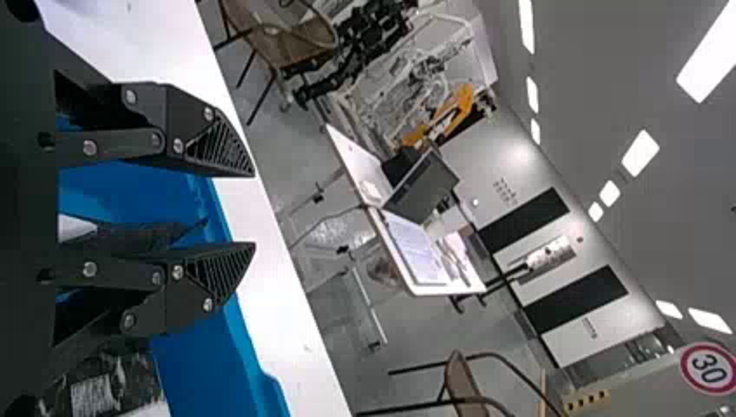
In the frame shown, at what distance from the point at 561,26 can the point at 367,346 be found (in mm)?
4156

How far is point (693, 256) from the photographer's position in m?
4.688

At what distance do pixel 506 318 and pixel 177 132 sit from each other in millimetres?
7292

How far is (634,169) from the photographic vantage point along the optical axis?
464.3cm

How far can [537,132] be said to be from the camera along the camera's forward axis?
24.827ft

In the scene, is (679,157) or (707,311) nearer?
(679,157)

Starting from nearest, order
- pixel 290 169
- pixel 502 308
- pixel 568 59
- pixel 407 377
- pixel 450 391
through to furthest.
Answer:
pixel 450 391 → pixel 407 377 → pixel 290 169 → pixel 568 59 → pixel 502 308

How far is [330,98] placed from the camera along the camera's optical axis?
4.337m

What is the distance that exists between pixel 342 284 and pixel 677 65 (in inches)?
122.66

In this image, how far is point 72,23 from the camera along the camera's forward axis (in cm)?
36.5

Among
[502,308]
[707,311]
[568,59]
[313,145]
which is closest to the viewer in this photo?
[313,145]

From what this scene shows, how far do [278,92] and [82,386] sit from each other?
3210 millimetres

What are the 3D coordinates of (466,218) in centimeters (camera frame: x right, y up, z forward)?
(35.7, -4.4, 146.4)

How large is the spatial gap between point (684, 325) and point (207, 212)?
8708 mm

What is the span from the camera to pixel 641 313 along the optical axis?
7.504 metres

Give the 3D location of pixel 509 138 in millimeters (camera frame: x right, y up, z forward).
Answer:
(2904, 1471, 8070)

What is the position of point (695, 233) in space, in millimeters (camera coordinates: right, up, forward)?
(3706, -312, 4313)

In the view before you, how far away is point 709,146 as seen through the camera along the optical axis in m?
3.188

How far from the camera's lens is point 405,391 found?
2179 millimetres

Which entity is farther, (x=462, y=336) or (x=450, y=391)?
(x=462, y=336)

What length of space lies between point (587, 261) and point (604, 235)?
0.643 metres

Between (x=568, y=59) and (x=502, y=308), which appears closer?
(x=568, y=59)

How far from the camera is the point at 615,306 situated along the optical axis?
765.8cm
